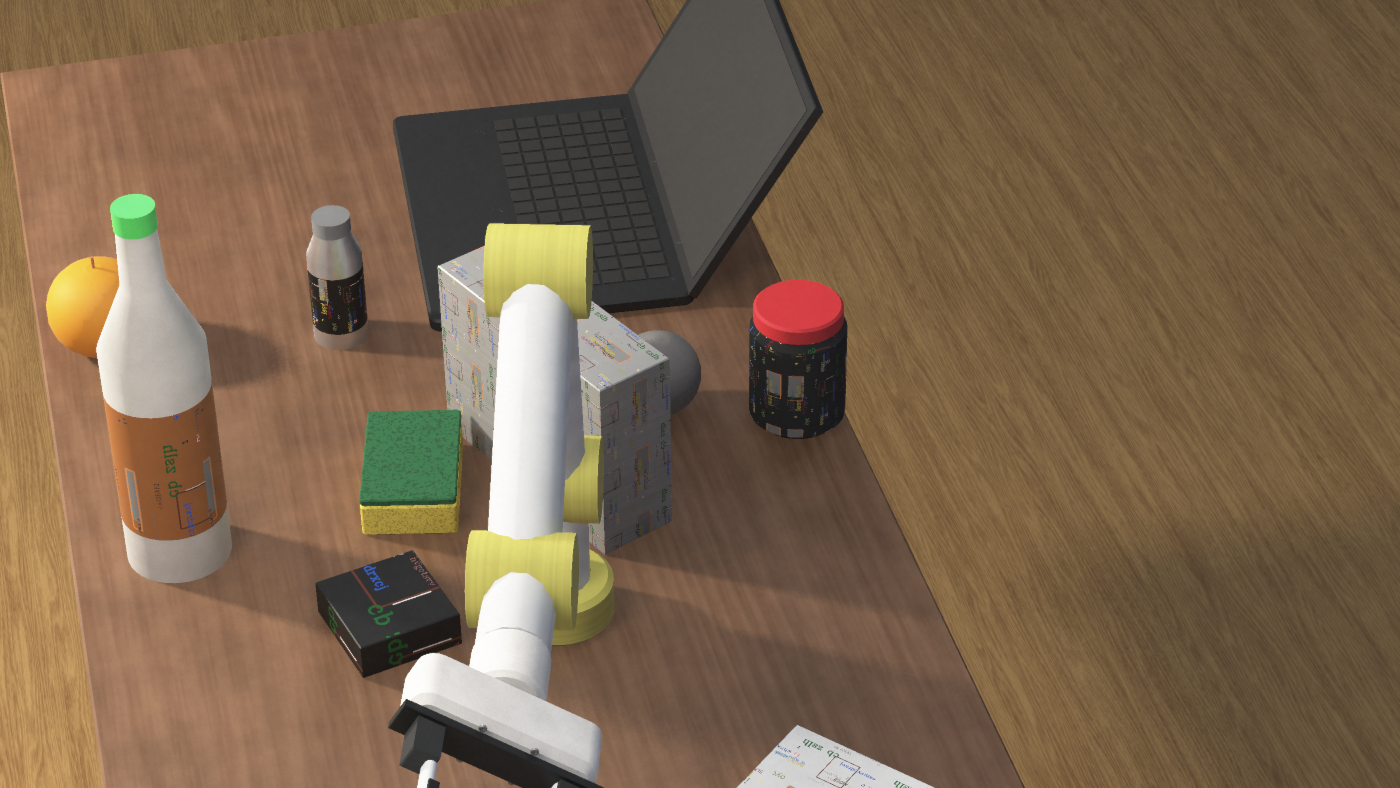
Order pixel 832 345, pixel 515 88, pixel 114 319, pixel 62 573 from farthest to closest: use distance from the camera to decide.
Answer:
pixel 62 573 → pixel 515 88 → pixel 832 345 → pixel 114 319

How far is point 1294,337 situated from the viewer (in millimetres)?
4018

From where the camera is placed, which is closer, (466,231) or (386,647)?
(386,647)

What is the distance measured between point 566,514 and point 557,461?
7.52 inches

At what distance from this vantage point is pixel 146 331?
2155 millimetres

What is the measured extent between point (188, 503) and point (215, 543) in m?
0.050

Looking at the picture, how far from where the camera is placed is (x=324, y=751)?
213.2 centimetres

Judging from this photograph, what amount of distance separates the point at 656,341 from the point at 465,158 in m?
0.387

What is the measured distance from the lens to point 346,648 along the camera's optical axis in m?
2.207

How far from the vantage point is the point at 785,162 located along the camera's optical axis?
2.480 m

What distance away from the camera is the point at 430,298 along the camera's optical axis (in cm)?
253.7

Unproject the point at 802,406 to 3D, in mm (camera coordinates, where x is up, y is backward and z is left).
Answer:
(-9, -2379, -77)

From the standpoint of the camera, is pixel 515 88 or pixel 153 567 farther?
pixel 515 88

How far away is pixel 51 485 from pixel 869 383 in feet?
3.324

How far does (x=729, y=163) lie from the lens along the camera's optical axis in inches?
100.57

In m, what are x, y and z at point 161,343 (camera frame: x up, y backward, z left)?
(0.035, -2.160, 0.369)

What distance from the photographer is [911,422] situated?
12.731 ft
